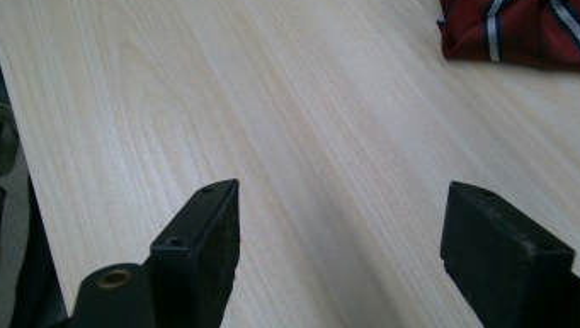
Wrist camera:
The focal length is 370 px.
> Can you tell me which is farther away, the surface at [536, 109] or the surface at [218, 34]?
1. the surface at [536, 109]
2. the surface at [218, 34]
2. the surface at [218, 34]
> How far is the surface at [232, 230] from where the picture was taken?
1. 45.4 centimetres
2. 15.8 centimetres
3. 9.3 centimetres
4. 26.8 centimetres
3. 9.3 centimetres
> Which is farther away in this picture, the surface at [393, 17] or the surface at [487, 31]?
1. the surface at [487, 31]
2. the surface at [393, 17]
2. the surface at [393, 17]
> Could you estimate how far the surface at [85, 306] is from the camera?
1. 5.9 centimetres
2. 8.6 centimetres
3. 4.1 centimetres
4. 2.8 centimetres
1. 5.9 centimetres
> Report the depth value at the surface at [303, 157].
1. 76.9 centimetres
2. 17.1 centimetres
3. 36.3 centimetres
4. 8.1 centimetres
2. 17.1 centimetres
